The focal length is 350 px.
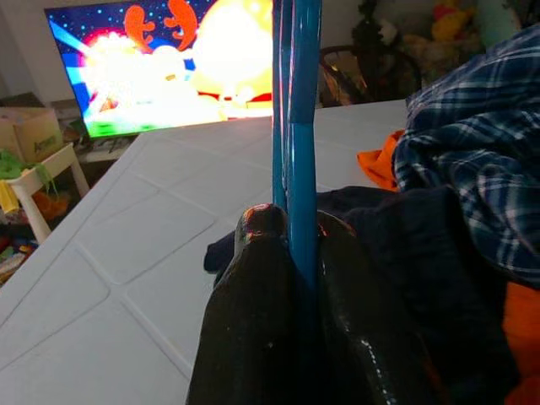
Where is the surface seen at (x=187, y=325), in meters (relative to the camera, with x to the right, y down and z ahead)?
(-0.055, 0.080, 0.218)

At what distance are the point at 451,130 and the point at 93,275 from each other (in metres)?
0.27

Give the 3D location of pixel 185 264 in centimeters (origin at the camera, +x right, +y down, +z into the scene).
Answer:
(-7.2, 5.1, 27.6)

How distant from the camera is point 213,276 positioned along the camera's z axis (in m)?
0.26

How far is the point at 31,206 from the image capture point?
147.8 centimetres

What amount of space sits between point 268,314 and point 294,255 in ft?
0.05

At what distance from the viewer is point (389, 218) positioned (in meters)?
0.15

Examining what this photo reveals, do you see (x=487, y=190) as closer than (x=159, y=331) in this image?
Yes

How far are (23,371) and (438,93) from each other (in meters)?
0.29

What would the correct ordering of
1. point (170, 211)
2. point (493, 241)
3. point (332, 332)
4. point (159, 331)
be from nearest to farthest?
1. point (332, 332)
2. point (493, 241)
3. point (159, 331)
4. point (170, 211)

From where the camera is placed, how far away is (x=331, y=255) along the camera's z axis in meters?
0.07

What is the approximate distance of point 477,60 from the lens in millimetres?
206

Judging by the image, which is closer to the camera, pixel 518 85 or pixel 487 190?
pixel 487 190

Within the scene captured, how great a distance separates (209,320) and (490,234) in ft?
0.36

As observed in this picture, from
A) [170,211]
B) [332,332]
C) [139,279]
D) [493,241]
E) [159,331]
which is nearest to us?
[332,332]

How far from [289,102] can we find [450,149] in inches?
5.08

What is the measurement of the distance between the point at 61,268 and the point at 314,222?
0.944 ft

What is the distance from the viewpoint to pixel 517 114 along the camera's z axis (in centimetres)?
16.6

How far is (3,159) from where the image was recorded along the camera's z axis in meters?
1.45

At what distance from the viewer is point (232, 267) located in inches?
2.73

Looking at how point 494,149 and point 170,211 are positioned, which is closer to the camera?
point 494,149

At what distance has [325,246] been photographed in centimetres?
7.2

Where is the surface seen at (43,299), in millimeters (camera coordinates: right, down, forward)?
(-171, 74, 253)
